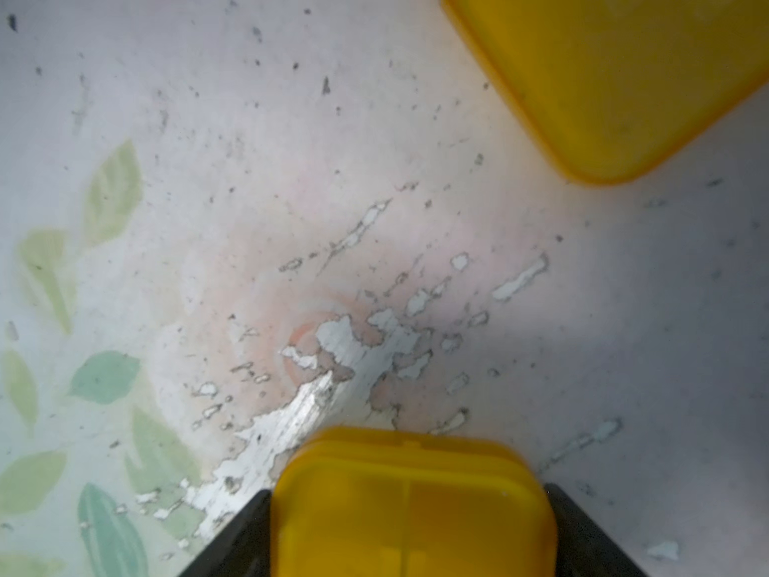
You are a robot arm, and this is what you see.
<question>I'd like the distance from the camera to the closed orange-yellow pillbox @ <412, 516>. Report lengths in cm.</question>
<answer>7.8 centimeters</answer>
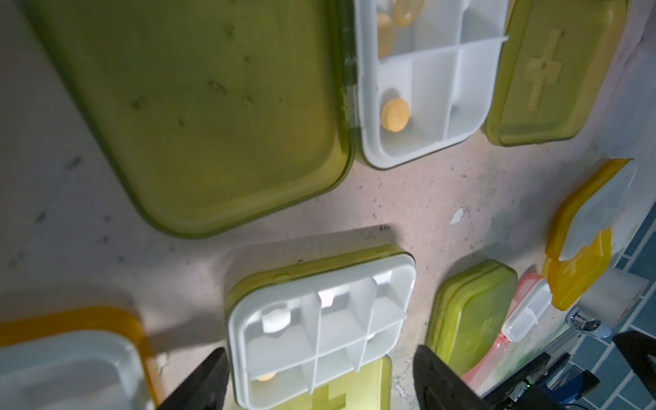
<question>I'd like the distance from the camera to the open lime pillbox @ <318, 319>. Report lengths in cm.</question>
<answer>10.0 centimeters</answer>
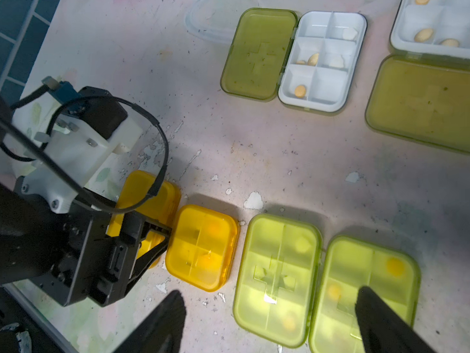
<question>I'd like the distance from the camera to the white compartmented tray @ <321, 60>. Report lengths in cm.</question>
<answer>21.9 centimeters</answer>
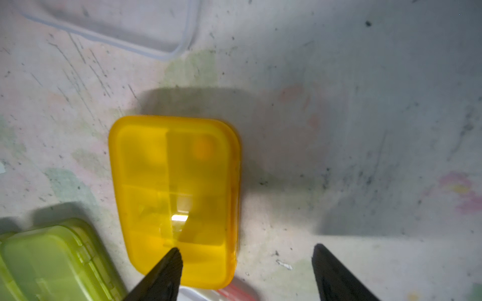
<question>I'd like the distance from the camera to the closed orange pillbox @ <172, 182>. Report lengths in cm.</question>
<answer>9.2 centimeters</answer>
